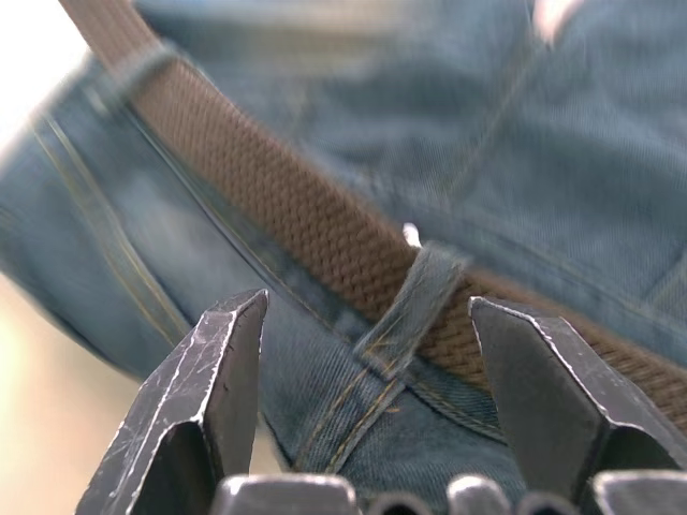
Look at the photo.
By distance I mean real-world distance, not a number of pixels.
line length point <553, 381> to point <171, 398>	0.062 m.
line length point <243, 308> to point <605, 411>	0.065 m.
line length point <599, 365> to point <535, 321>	0.014 m.
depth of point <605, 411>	0.061 m.
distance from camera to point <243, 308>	0.086 m.
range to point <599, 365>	0.069 m.
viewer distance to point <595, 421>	0.062 m.
